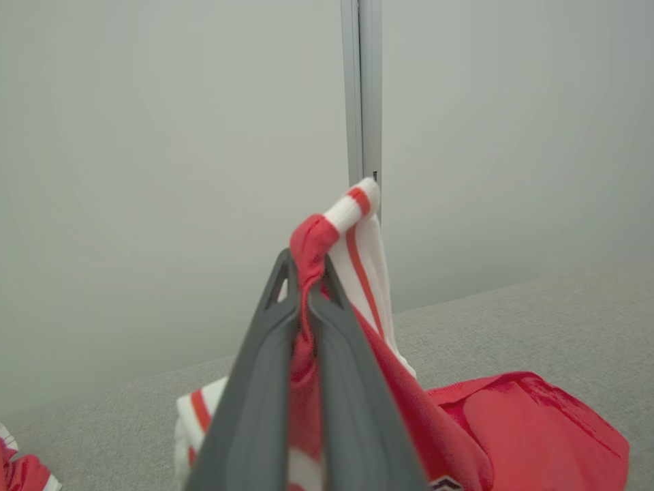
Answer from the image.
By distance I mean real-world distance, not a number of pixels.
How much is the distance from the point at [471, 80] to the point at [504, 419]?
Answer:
about 23.0 inches
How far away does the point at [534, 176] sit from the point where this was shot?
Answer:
about 29.2 inches
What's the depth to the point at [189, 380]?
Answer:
about 15.2 inches
